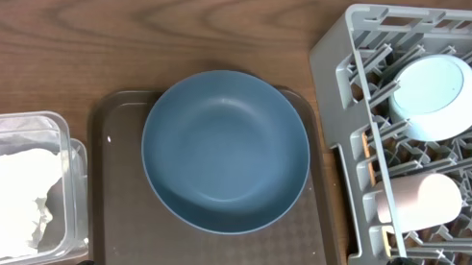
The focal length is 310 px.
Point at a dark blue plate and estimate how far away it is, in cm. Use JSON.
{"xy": [225, 152], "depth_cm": 41.6}
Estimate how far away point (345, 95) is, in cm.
41.2
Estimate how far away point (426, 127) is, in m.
0.404
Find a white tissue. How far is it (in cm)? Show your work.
Location: (24, 173)
Opposite edges: (11, 256), (20, 153)
Span in the image = sqrt((20 - 11)**2 + (256 - 153)**2) = 103 px
Real span ~ 10.6 cm
Depth = focal length * real span / span in the image = 310 * 10.6 / 103 = 31.9 cm
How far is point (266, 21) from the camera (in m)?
0.486
